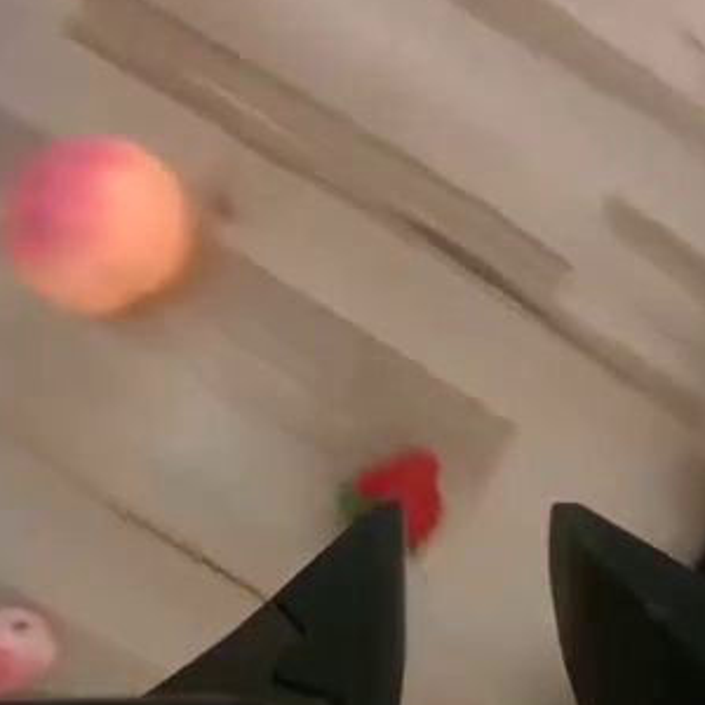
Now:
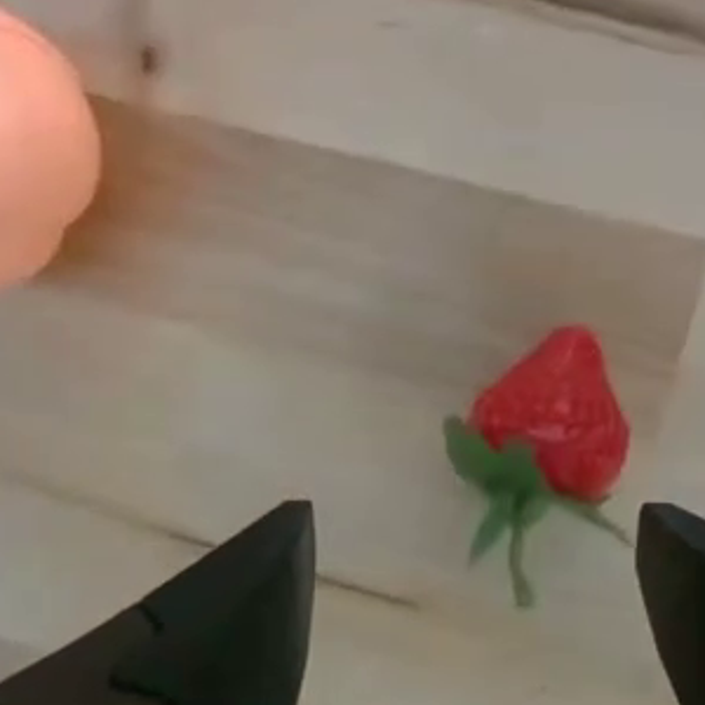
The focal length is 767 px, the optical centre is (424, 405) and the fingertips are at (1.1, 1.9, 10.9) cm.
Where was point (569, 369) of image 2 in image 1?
[416, 472]
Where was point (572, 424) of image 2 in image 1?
[410, 503]
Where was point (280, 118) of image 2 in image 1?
[292, 272]
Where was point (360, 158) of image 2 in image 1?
[330, 311]
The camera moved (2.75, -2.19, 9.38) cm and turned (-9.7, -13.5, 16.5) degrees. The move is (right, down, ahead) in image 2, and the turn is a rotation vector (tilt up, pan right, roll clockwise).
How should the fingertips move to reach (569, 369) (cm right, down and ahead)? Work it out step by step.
In image 1: (416, 472)
Lens distortion: small
With the camera's turn undone = (416, 472) rotated by (9.7, 13.5, -16.5) degrees = (599, 316)
Disparity in y = 316 - 369 = -53 px
Pixels from centre = 316 - 405 = -89 px
Depth = (focal length * move down - pixels from centre * move ahead) / disparity = (767 * (-2.19) - (-89) * 9.38) / (-53) = (-1679.73 - (-834.82)) / (-53) = -844.91 / (-53) = 15.9 cm
Right of the camera = (x - centre x) * depth / focal length = (569 - 424) * 15.9 / 767 = 3.0 cm
Down from the camera = (y - centre y) * depth / focal length = (369 - 405) * 15.9 / 767 = -0.7 cm
From the fingertips = (right, down, depth) - fingertips = (3.0, -0.7, 15.9) - (1.1, 1.9, 10.9) = (1.9, -2.6, 5.0) cm
Between the fingers? no
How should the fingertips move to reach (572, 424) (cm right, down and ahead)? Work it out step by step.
In image 1: (410, 503)
Lens distortion: small
With the camera's turn undone = (410, 503) rotated by (9.7, 13.5, -16.5) degrees = (601, 348)
Disparity in y = 348 - 424 = -76 px
Pixels from centre = 348 - 405 = -57 px
Depth = (focal length * move down - pixels from centre * move ahead) / disparity = (767 * (-2.19) - (-57) * 9.38) / (-76) = (-1679.73 - (-534.66)) / (-76) = -1145.07 / (-76) = 15.1 cm
Right of the camera = (x - centre x) * depth / focal length = (572 - 424) * 15.1 / 767 = 2.9 cm
Down from the camera = (y - centre y) * depth / focal length = (424 - 405) * 15.1 / 767 = 0.4 cm
From the fingertips = (right, down, depth) - fingertips = (2.9, 0.4, 15.1) - (1.1, 1.9, 10.9) = (1.8, -1.5, 4.2) cm
Between the fingers? no
